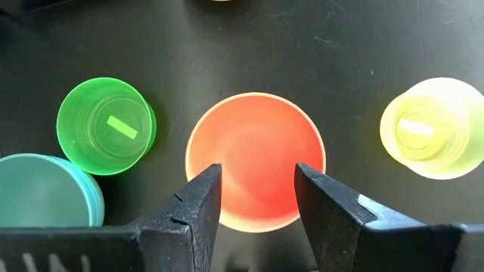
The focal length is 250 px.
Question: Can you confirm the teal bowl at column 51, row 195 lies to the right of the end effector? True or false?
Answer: False.

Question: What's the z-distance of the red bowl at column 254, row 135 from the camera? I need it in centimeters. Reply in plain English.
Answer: It's roughly 31.7 cm from the lens.

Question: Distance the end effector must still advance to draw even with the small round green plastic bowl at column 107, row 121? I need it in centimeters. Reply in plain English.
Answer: 22.7 cm ahead.

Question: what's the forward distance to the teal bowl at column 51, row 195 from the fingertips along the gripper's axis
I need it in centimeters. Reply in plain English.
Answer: Around 17.6 cm forward.

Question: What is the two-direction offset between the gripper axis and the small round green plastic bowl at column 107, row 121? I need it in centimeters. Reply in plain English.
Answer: It's 19.7 cm to the left and 4.4 cm down in the gripper's frame.

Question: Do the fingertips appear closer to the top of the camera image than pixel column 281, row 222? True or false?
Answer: True.

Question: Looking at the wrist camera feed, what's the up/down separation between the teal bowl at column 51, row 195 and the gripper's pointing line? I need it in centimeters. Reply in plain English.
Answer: Estimate: 13.1 cm down.

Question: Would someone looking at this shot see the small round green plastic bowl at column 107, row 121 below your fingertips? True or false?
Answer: False.

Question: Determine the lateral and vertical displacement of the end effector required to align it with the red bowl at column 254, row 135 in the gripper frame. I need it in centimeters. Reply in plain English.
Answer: The in-plane displacement from the gripper axis to the red bowl at column 254, row 135 amounts to 0.6 cm to the right and 5.6 cm down.

